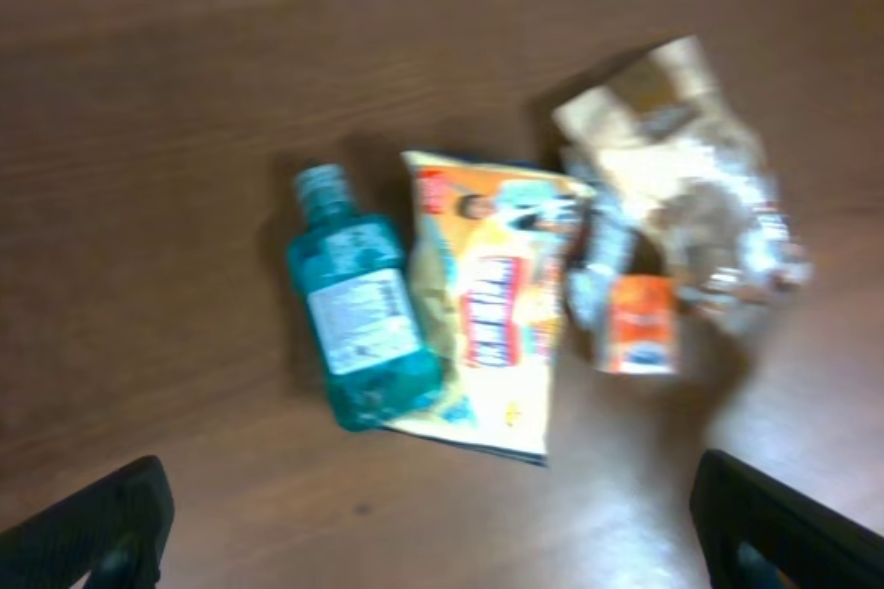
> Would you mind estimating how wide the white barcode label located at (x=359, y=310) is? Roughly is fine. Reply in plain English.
roughly 6 centimeters
